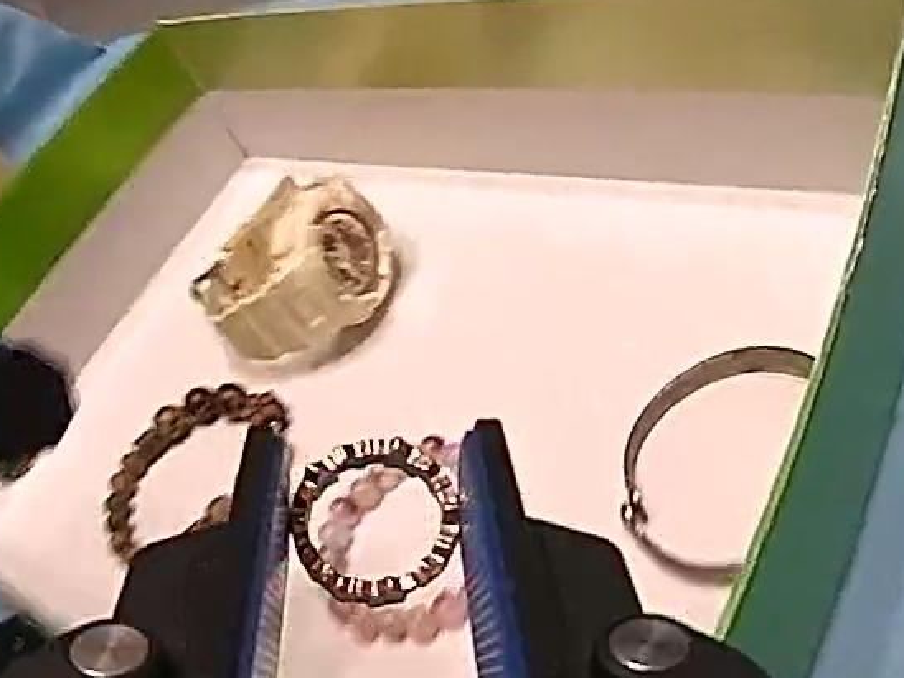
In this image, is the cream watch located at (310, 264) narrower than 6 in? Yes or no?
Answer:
yes
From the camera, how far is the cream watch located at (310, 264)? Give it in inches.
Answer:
11.7 in
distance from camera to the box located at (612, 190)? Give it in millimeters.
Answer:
312 mm
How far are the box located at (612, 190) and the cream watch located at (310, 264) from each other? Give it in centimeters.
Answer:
9.6 cm
